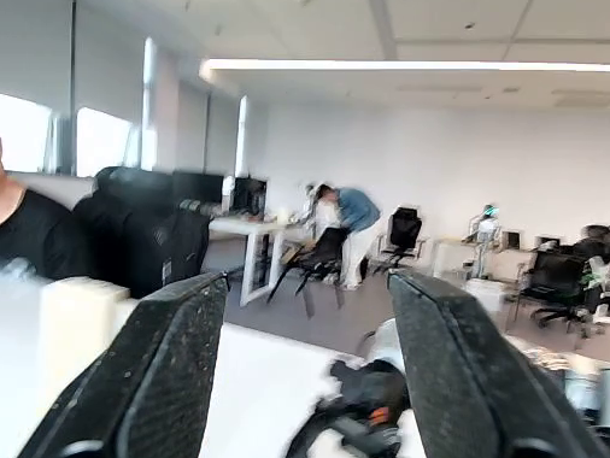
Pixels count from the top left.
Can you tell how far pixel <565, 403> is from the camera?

I'd say 2.1 inches.

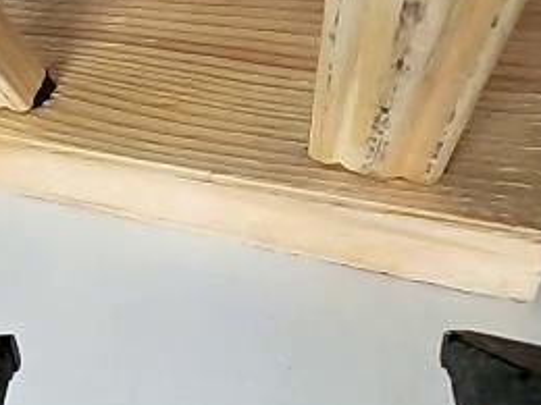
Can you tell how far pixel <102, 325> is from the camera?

I'd say 7.5 inches.

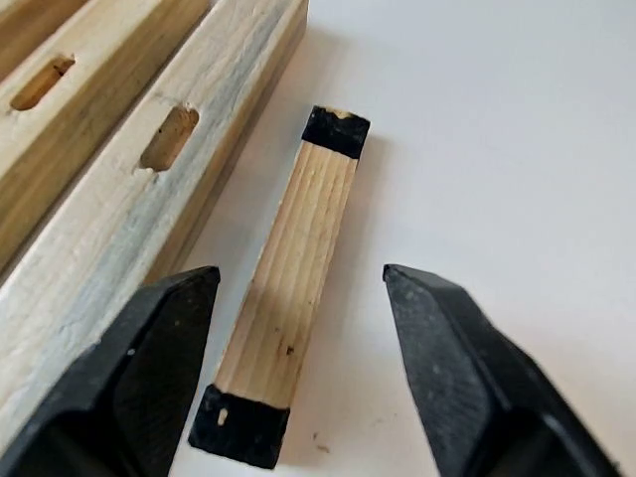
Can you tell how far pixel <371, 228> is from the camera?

I'd say 5.3 inches.

